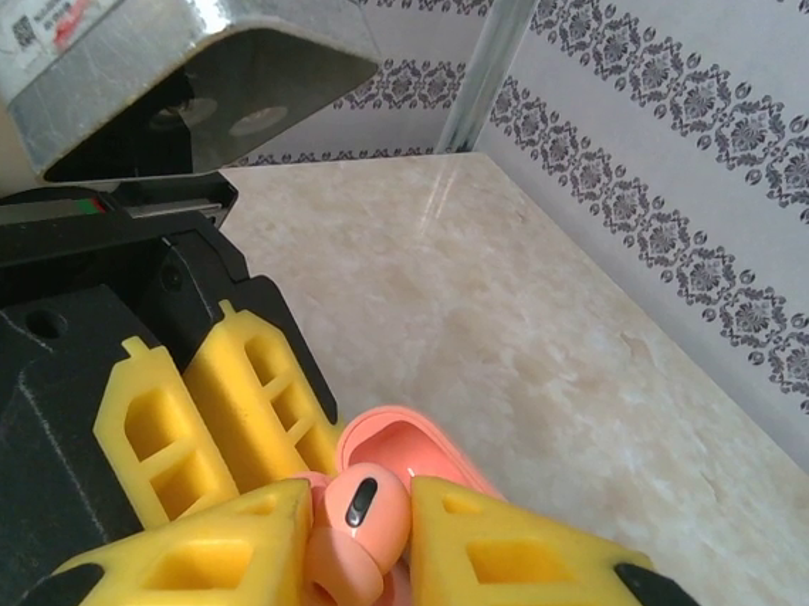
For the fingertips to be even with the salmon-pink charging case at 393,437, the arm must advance 0.02 meters.
